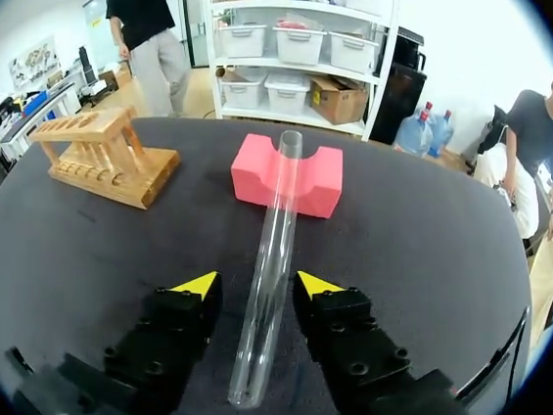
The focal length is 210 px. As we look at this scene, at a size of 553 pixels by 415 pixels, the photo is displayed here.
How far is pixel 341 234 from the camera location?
157 mm

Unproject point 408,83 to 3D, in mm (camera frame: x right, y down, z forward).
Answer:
(968, -868, 1060)

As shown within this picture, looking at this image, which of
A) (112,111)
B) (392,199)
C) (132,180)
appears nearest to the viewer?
(112,111)

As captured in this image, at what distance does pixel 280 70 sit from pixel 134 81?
10.051ft

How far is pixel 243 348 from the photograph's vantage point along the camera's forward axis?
91 mm

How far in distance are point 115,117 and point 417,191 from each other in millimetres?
288

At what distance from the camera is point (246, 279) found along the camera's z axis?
0.435 ft

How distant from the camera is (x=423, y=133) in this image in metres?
1.049

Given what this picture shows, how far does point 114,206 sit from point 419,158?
0.372 m

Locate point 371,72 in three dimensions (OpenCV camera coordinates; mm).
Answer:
(639, -869, 1040)

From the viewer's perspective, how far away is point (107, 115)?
0.103 meters

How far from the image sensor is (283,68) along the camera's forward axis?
137.7cm

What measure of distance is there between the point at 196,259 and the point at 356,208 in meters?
0.137

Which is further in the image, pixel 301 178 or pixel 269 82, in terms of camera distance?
pixel 269 82

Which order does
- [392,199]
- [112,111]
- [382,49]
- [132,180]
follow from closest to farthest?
[112,111] → [132,180] → [392,199] → [382,49]

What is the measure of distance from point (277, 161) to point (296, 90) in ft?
4.250

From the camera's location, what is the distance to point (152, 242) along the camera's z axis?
0.464 feet

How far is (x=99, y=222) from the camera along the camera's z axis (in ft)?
0.476

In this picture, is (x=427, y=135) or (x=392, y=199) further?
(x=427, y=135)

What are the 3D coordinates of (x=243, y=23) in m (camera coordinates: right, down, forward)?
(-0.234, -1.435, 1.126)

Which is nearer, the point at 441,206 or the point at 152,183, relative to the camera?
the point at 152,183

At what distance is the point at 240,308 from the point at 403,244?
141 mm

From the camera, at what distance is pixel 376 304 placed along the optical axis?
0.124 metres
